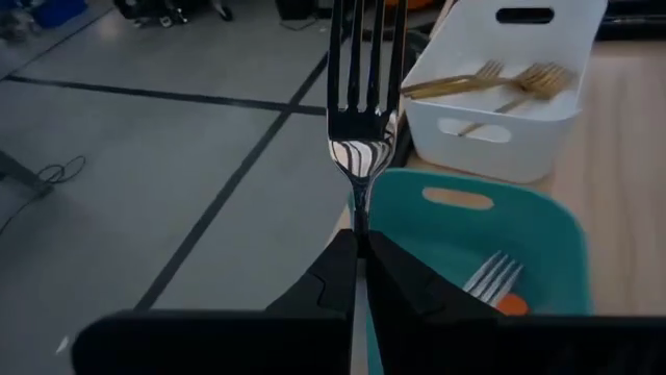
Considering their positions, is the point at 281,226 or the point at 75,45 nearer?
the point at 281,226

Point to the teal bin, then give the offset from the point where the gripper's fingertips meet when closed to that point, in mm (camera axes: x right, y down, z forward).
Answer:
(541, 223), offset (120, 1, 101)

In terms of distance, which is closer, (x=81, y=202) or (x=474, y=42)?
(x=474, y=42)

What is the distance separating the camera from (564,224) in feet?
0.639

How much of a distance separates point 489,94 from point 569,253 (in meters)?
0.238

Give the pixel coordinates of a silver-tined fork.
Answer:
(359, 126)

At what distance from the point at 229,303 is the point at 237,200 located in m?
0.510

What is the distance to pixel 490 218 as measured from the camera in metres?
0.236

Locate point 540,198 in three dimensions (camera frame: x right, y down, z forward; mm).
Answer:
(126, 5, 205)

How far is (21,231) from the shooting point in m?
1.821

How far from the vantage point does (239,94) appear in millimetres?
2211

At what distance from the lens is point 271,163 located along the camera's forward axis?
1695 mm

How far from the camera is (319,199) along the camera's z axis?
4.786 feet

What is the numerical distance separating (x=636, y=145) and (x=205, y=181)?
5.603ft

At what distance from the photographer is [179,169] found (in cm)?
184.7

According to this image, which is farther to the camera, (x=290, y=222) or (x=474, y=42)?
(x=290, y=222)

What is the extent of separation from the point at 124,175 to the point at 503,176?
2.131 metres

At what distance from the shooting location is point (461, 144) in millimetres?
301

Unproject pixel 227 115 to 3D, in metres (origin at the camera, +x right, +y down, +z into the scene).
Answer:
(-0.670, -0.469, 2.086)
